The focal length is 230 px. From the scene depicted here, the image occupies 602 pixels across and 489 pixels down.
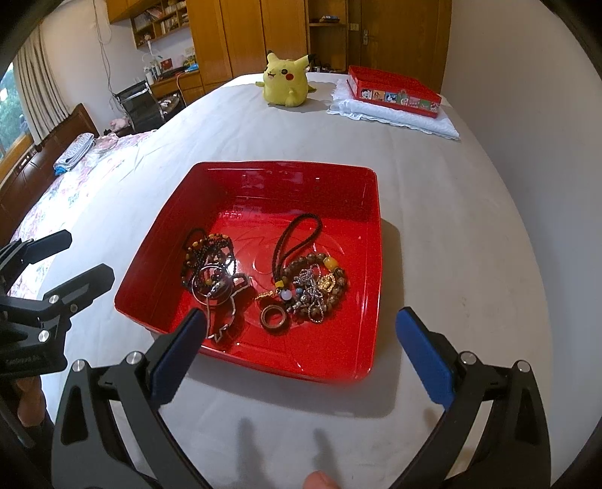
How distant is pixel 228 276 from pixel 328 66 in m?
2.301

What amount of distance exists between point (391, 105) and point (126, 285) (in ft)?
2.190

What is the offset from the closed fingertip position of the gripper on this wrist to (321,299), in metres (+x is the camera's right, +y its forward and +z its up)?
(0.019, 0.105, -0.018)

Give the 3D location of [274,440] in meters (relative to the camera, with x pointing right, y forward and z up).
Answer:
(-0.025, 0.157, -0.180)

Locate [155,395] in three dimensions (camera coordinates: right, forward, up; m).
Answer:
(-0.049, 0.053, -0.050)

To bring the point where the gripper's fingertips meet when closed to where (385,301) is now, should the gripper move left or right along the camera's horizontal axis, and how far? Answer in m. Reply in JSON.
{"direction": "right", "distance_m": 0.090}

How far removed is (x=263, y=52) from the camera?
57.38 inches

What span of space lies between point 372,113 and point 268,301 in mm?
498

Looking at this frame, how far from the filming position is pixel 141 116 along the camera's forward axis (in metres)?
1.653

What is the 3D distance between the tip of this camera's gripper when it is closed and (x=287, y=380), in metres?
0.112

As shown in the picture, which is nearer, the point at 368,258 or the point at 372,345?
the point at 372,345

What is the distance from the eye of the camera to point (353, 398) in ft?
0.586

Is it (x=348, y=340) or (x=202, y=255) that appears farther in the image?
(x=202, y=255)

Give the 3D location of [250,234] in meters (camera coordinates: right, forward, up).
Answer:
(-0.068, 0.298, 0.015)

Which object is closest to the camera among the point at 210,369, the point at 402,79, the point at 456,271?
the point at 210,369

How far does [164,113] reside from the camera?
5.623 ft

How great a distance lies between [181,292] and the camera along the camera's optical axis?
253 millimetres

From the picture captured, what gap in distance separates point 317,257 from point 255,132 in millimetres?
360

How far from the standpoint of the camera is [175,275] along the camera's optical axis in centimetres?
26.2

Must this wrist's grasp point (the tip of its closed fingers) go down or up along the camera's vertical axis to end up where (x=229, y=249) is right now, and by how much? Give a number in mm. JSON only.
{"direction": "up", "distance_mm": 32}

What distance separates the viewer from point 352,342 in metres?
0.212

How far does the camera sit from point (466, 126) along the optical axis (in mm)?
534

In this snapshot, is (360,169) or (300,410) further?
(360,169)

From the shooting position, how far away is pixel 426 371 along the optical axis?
0.237ft

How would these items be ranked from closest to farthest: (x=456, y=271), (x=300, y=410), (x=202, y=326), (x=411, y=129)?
(x=202, y=326)
(x=300, y=410)
(x=456, y=271)
(x=411, y=129)

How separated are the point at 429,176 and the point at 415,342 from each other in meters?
0.369

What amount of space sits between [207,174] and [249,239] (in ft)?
0.390
